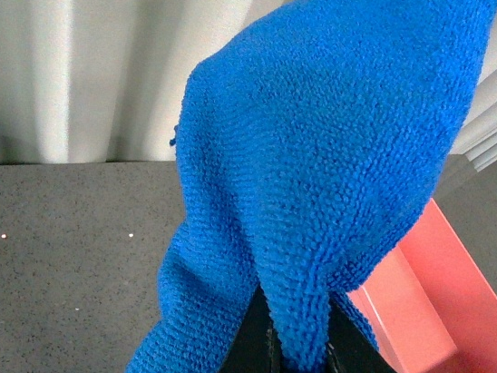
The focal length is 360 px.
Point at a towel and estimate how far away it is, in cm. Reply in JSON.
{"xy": [332, 169], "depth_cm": 8.6}
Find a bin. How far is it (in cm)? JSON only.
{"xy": [448, 322], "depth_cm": 58.0}
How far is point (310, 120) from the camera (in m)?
0.101
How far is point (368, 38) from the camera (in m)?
0.121
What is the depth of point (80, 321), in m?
0.393
